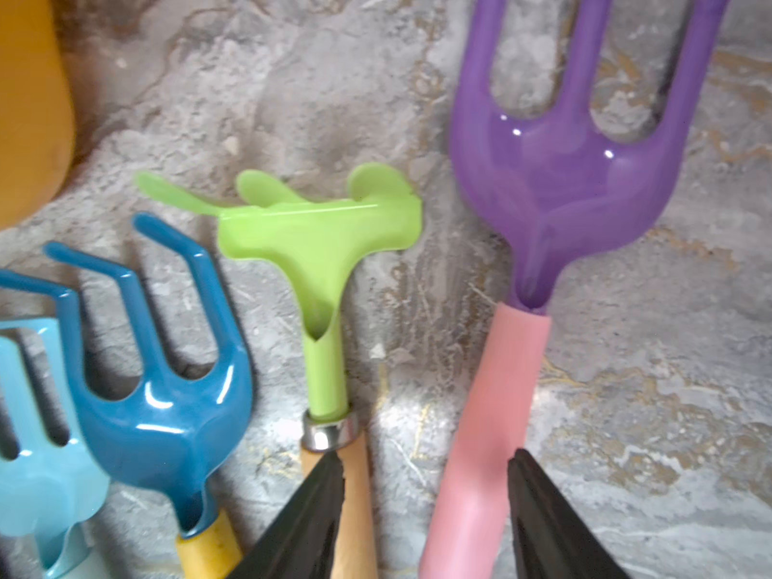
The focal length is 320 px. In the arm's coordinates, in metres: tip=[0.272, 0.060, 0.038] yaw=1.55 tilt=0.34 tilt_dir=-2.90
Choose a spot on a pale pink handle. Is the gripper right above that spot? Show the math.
Pale pink handle: at (471, 507)
Where the gripper would land: (438, 412)
Error right in the image: about 0.013 m
Error up in the image: about -0.022 m
Image right, in the arm's axes = (cos(yaw), sin(yaw)) = (cos(1.55), sin(1.55)) = (0.021, 1.000)
Image up, in the arm's axes = (-sin(yaw), cos(yaw)) = (-1.000, 0.021)
Move = error right * image right + error up * image up = 0.013 * (0.021, 1.000) + (-0.022) * (-1.000, 0.021) = (0.022, 0.013) m
New position = tip + move = (0.272, 0.060) + (0.022, 0.013) = (0.294, 0.073) m
Distance to move = sqrt(0.022^2 + 0.013^2) = 0.026 m
Lined up (within 0.02 m)? 0.026 >= 0.02, so no
